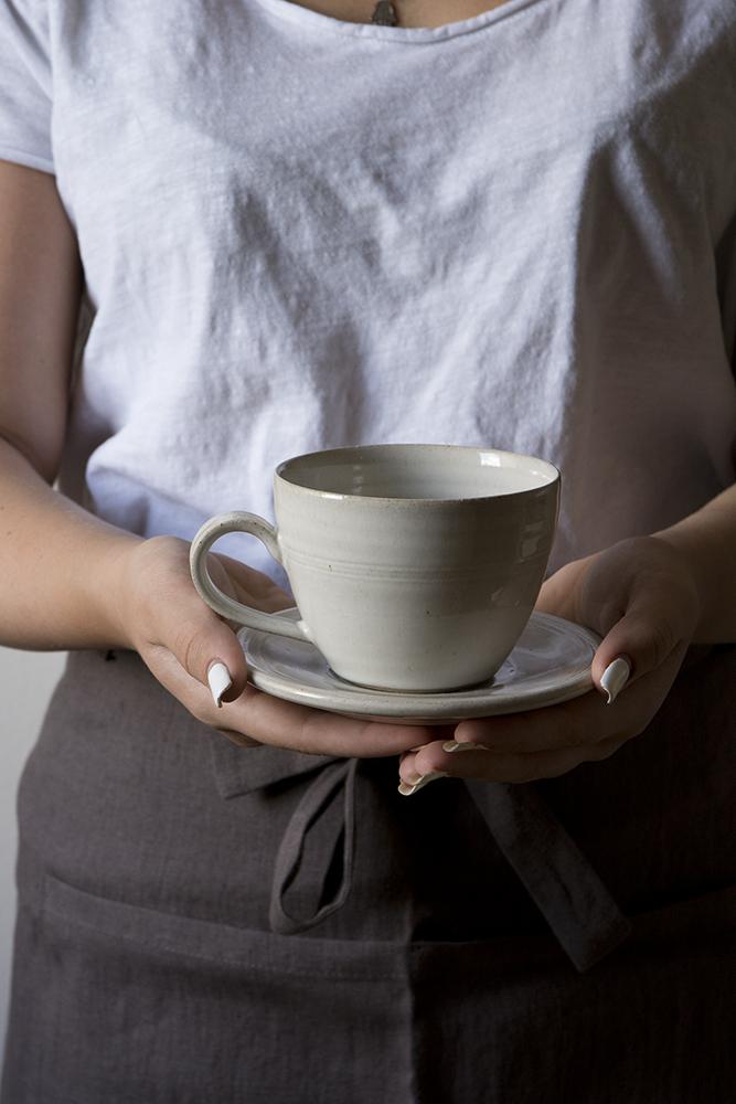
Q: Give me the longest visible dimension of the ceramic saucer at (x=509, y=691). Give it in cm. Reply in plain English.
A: 14.6 cm or so.
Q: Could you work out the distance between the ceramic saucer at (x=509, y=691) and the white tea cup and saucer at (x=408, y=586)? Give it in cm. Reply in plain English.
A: It comes to 6.1 cm.
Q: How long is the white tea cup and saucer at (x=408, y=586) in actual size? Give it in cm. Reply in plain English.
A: Around 17.7 cm long.
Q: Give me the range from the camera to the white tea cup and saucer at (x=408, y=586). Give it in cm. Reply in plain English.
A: 79.9 cm or so.
